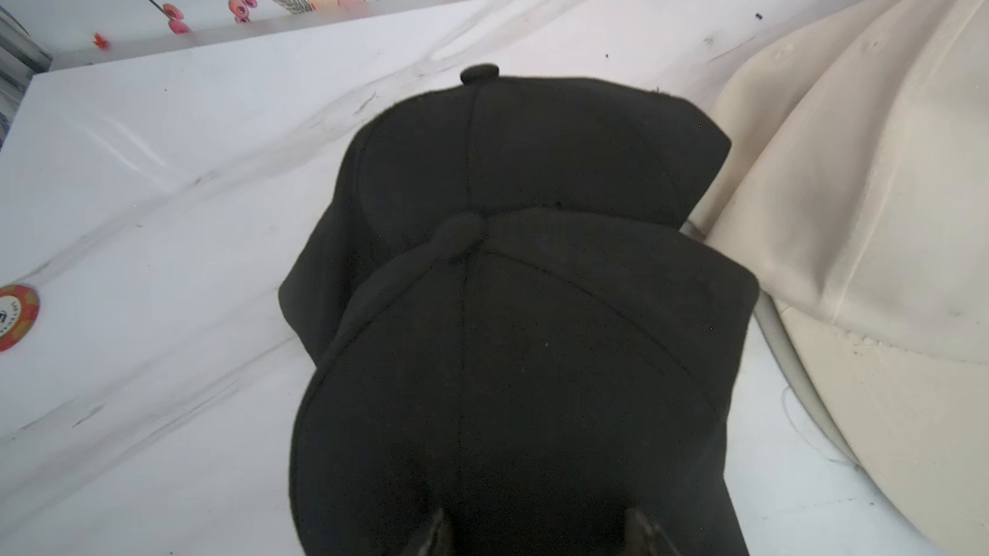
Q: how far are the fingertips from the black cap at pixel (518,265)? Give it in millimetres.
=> about 60 millimetres
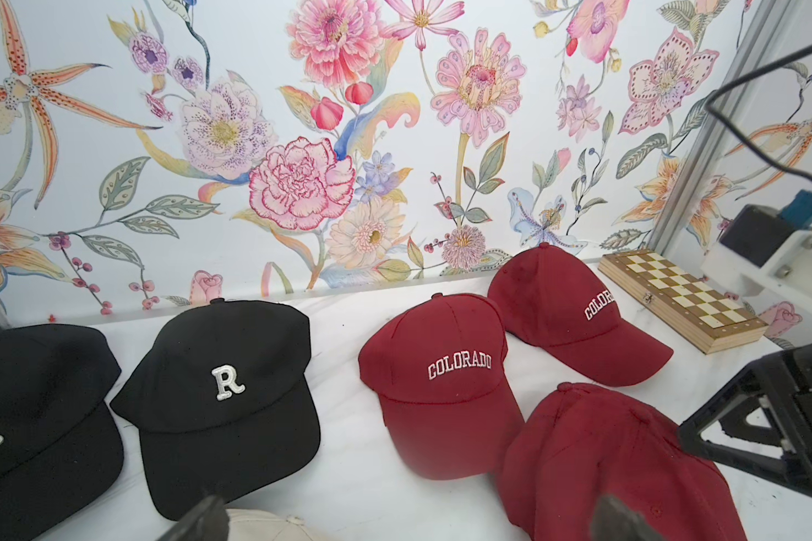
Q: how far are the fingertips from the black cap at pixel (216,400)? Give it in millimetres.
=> about 343 millimetres
